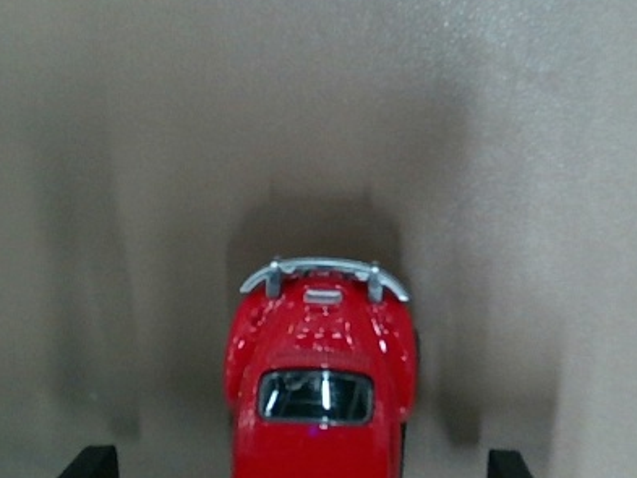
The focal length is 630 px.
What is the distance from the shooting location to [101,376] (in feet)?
0.570

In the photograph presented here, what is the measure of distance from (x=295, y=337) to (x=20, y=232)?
8.2 cm

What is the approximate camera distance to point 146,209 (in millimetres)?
163

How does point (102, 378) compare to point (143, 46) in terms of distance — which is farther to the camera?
point (102, 378)

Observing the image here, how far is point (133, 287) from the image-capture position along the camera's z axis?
0.549 feet

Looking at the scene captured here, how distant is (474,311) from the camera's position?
0.164 m

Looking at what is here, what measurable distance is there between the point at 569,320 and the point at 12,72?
155mm

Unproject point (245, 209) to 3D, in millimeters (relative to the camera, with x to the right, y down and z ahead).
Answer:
(-18, -7, 161)

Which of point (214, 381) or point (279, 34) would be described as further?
point (214, 381)

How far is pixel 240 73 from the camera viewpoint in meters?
0.154

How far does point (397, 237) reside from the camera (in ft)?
0.526

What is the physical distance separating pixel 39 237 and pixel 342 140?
0.271 ft

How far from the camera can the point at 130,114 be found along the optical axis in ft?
0.517

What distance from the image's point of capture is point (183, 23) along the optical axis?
0.152 meters

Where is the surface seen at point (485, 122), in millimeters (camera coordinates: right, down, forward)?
(41, -29, 153)

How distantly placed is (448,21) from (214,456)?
13.1 cm

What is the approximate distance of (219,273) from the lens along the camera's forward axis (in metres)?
0.165

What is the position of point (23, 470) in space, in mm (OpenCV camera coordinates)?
(-84, 66, 182)

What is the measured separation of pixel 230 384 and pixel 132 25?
89 mm

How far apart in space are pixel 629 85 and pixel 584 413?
0.088 m
